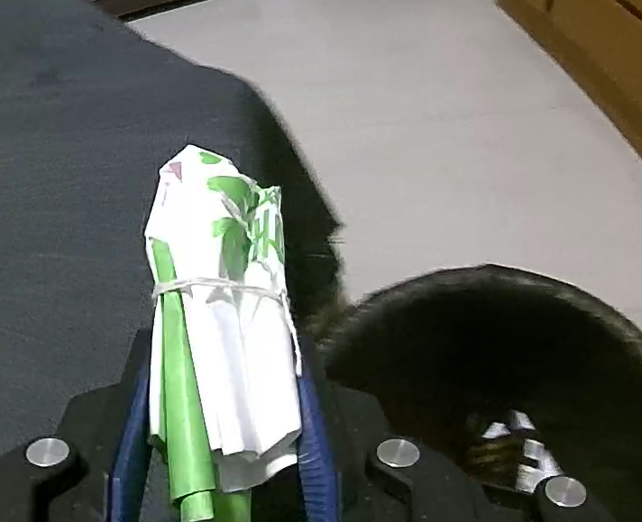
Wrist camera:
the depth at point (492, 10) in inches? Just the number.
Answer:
59.7
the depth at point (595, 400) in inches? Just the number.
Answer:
12.2
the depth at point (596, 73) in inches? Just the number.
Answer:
45.7
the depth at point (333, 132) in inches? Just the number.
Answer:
45.6
